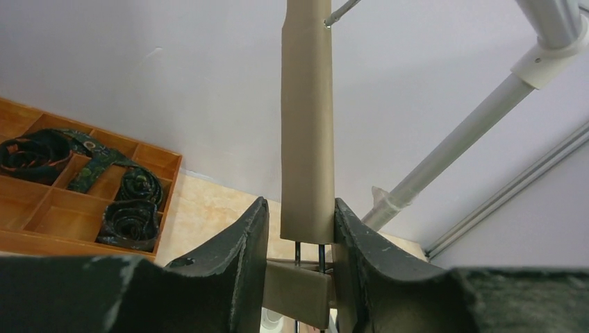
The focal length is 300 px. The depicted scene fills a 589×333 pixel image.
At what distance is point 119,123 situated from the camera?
23.82 inches

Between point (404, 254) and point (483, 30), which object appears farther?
point (483, 30)

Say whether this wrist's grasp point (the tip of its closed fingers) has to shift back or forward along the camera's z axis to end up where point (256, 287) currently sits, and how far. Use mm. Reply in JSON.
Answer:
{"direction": "back", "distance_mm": 52}

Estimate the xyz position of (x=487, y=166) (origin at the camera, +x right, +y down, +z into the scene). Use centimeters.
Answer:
(50.6, 0.1, 80.0)

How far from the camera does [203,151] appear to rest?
0.672 m

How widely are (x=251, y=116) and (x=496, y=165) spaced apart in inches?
25.91

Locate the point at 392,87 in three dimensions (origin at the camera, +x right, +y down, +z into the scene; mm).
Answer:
(192, -164, 616)

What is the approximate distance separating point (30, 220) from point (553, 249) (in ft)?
3.430

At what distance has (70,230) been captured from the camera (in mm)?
446

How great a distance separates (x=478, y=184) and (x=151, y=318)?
3.152ft

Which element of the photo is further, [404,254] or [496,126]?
[496,126]

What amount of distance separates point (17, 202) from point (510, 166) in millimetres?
1062

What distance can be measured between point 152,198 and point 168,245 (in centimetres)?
9.0

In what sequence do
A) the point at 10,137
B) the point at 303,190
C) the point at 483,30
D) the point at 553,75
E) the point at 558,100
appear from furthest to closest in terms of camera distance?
the point at 558,100 > the point at 483,30 > the point at 10,137 > the point at 553,75 > the point at 303,190

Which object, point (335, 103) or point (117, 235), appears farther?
point (335, 103)

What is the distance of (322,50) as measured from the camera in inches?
5.17

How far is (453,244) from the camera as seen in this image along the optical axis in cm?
96.5

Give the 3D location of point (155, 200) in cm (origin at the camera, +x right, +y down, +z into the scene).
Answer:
(-24.7, 5.8, 51.1)

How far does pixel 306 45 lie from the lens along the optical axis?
134 mm

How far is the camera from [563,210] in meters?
0.728

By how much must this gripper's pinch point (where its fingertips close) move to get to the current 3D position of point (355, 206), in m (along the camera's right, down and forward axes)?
(0.159, 0.093, 0.695)

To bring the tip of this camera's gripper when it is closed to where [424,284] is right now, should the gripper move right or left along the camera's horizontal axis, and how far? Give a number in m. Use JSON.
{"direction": "right", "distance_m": 0.018}

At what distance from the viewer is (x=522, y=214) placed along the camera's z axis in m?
0.806

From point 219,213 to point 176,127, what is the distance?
20.1 centimetres

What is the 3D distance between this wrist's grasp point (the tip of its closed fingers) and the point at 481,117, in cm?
19.0

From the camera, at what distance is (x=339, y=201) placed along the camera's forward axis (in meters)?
0.139

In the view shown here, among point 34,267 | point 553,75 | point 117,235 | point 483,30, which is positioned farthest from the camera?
point 483,30
